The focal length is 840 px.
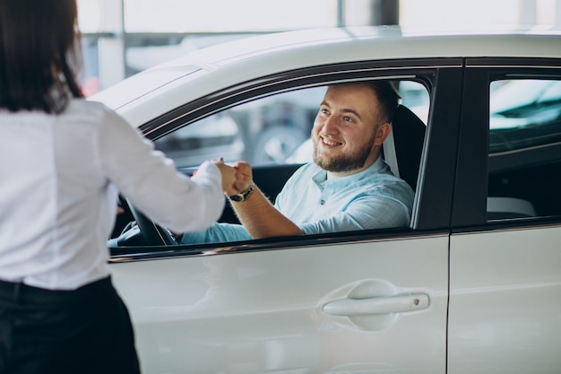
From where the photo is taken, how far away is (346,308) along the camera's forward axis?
236 cm

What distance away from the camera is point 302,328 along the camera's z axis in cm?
235

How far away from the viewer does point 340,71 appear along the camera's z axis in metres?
2.48

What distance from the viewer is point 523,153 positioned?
3494mm

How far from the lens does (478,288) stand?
2.42 m

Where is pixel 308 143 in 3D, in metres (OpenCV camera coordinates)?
(0.15, -0.23, 4.47)

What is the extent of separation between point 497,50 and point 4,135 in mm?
1526

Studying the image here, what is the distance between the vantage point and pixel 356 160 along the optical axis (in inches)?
121

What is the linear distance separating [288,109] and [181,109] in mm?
8129

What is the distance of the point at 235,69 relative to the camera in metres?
2.45

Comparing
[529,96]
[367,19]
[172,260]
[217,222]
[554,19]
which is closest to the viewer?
[172,260]

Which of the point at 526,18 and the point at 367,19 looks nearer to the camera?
the point at 367,19

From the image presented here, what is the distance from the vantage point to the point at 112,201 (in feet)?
6.12

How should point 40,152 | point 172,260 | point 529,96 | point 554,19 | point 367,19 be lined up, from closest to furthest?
point 40,152 < point 172,260 < point 529,96 < point 367,19 < point 554,19

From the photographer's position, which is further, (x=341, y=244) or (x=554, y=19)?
(x=554, y=19)

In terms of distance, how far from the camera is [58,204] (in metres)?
1.69

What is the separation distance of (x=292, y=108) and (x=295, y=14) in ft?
5.56

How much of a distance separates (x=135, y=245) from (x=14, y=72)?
2.99 feet

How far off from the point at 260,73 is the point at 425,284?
0.77 metres

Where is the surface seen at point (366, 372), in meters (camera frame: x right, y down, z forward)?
(0.25, 0.53, 2.40)

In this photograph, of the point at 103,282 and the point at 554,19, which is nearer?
the point at 103,282

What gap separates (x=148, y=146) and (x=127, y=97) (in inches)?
34.4

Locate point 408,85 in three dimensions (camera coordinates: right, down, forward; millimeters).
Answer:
(1005, -797, 6613)
